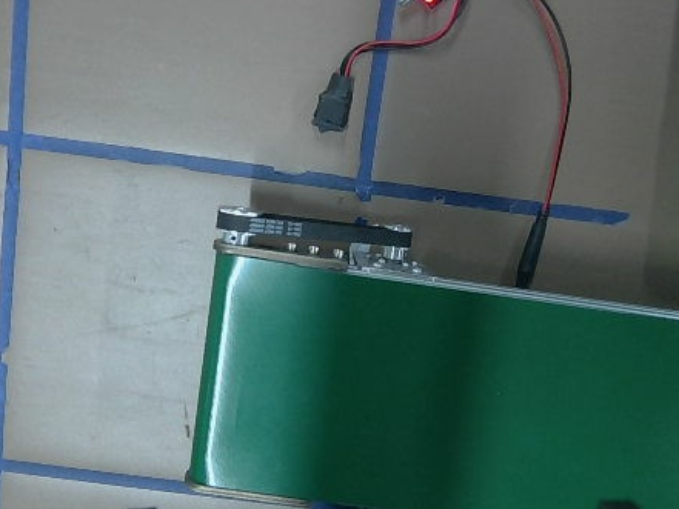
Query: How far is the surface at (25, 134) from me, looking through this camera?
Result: Close to 0.480 m.
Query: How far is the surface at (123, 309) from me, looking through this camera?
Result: Close to 0.501 m.
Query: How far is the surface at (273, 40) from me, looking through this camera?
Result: Close to 0.476 m.
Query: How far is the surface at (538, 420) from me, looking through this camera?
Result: Close to 0.445 m.
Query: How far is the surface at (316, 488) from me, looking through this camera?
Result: Close to 0.444 m.
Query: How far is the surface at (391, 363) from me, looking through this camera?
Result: Close to 0.436 m.
